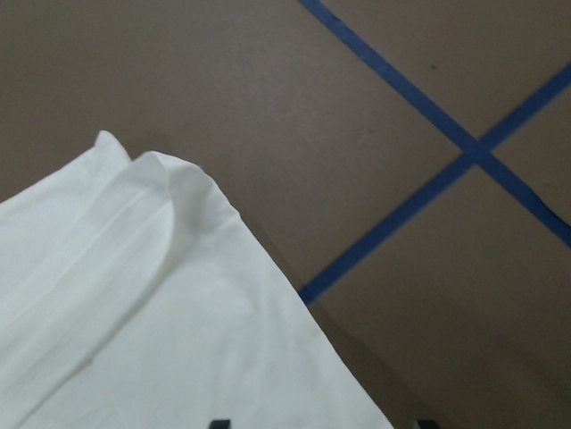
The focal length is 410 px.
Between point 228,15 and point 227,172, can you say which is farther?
point 228,15

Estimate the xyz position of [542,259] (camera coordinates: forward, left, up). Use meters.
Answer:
(0.213, -0.132, -0.024)

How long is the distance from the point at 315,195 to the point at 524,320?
12.8 cm

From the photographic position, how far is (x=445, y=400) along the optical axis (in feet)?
0.679

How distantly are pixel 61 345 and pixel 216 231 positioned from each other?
0.123 metres

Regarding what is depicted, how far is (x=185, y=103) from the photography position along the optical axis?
287 mm

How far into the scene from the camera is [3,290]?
28.2 centimetres

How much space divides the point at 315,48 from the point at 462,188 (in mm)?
131

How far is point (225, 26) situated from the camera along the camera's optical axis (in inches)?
11.63

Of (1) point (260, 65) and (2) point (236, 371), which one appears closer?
(2) point (236, 371)

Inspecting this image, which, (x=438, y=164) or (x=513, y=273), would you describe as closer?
(x=513, y=273)

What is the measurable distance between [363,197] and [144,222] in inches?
5.52

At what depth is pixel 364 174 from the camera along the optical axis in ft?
0.805

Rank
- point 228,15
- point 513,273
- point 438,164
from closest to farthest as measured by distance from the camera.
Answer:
point 513,273 → point 438,164 → point 228,15

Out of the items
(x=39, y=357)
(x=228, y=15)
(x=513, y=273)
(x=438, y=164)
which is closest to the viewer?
(x=513, y=273)

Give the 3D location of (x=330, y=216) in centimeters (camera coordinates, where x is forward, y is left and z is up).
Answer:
(24.4, -2.6, -0.2)

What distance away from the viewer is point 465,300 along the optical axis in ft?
0.710

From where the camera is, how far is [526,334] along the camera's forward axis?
0.677 feet

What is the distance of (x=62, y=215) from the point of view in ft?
0.934

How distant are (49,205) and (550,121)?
32.2cm

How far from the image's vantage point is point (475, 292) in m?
0.216

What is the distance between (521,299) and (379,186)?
0.094m

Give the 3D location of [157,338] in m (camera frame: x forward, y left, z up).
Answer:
(0.245, 0.077, -0.074)
